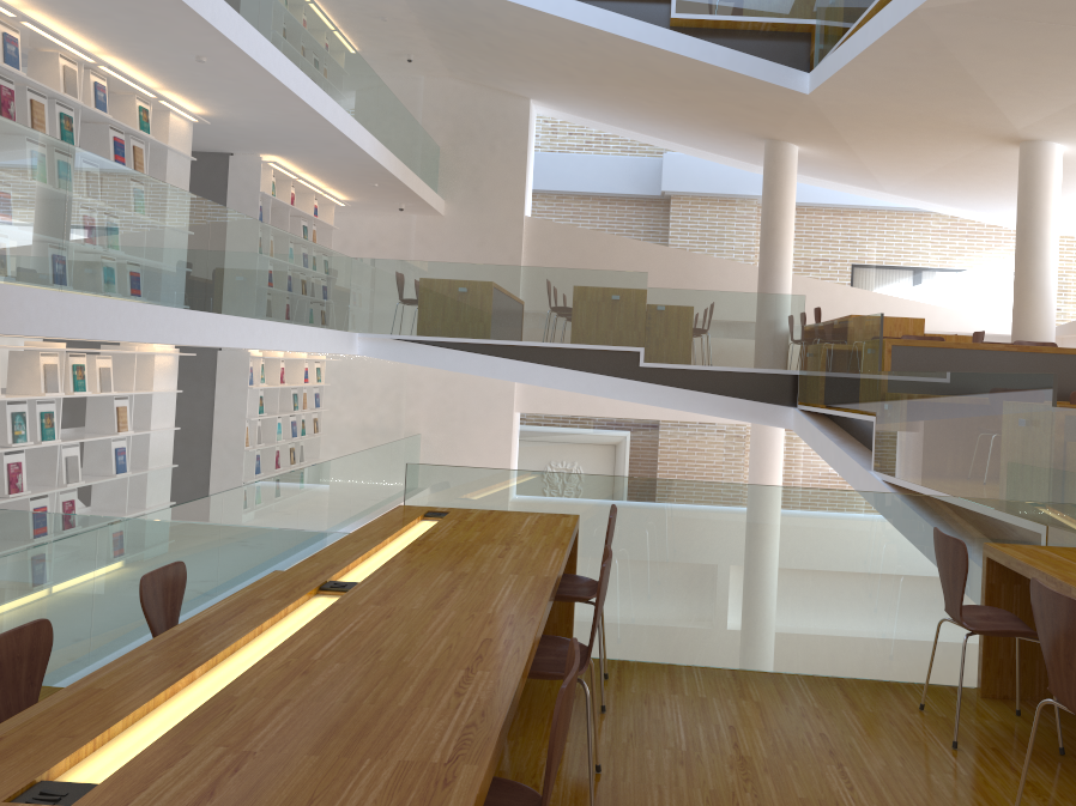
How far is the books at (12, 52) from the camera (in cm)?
669.3
